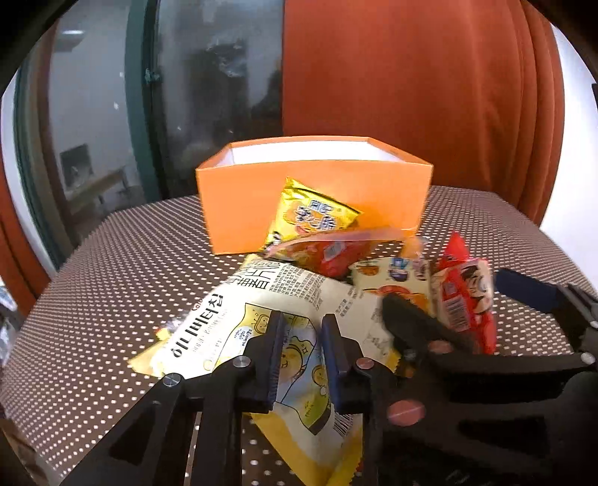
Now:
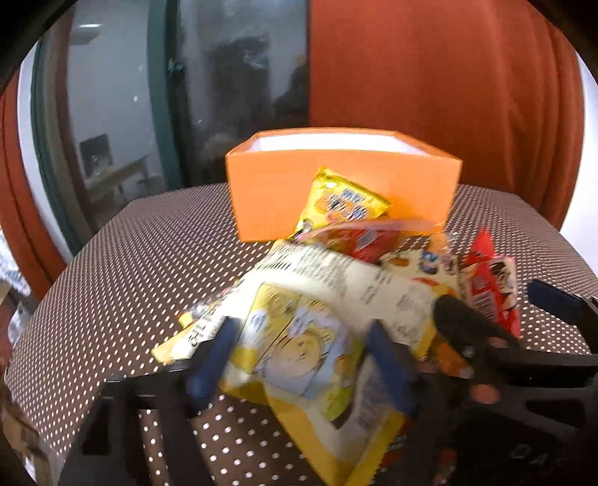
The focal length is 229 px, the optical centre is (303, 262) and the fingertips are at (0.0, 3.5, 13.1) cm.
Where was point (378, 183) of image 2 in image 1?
[348, 192]
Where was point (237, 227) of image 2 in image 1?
[210, 240]
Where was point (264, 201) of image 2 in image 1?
[234, 215]
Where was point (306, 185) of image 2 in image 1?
[275, 197]
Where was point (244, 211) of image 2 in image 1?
[216, 225]
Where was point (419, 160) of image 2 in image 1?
[389, 167]
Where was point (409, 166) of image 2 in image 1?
[378, 173]
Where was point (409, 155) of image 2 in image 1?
[379, 162]
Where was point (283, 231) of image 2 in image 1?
[255, 243]
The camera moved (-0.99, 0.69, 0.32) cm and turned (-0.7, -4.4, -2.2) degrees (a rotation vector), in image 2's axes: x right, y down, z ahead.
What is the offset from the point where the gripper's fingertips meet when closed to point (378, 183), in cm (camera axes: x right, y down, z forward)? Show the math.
Match in image 1: (348, 192)
Lens distortion: small
Without the rotation = (348, 192) rotated by (0.7, 4.4, 2.2) degrees = (370, 190)
Shift in x = 370 - 378 = -8 px, too small to triangulate
Depth ≈ 19.1 cm
Right of the camera ≈ 6.8 cm
Down from the camera ≈ -7.1 cm
From the fingertips = (right, down, depth) - fingertips = (6.8, -7.1, 19.1) - (0.0, 3.5, 13.1) = (6.8, -10.6, 6.0) cm
Between the fingers? no
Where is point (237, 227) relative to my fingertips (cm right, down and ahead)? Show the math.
Match in image 1: (210, 240)
Lens distortion: small
Without the rotation = (210, 240) rotated by (0.7, 4.4, 2.2) degrees = (231, 235)
Shift in y = 235 - 227 = 8 px, too small to triangulate
Depth ≈ 22.0 cm
Right of the camera ≈ -6.5 cm
Down from the camera ≈ -3.5 cm
From the fingertips = (right, down, depth) - fingertips = (-6.5, -3.5, 22.0) - (0.0, 3.5, 13.1) = (-6.5, -7.0, 8.9) cm
Between the fingers? no
